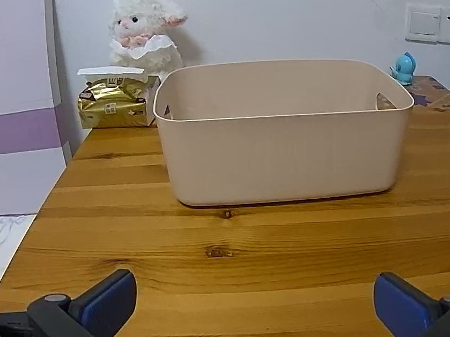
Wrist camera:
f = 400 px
Determine whether the beige plastic bin is narrower than 10 cm.
1. Yes
2. No
2. No
Quick one: depth of the gold tissue pack?
1. 65.4 cm
2. 173.8 cm
3. 40.1 cm
4. 106.6 cm
1. 65.4 cm
Would you say the blue figurine or the beige plastic bin is farther from the camera?
1. the beige plastic bin
2. the blue figurine
2. the blue figurine
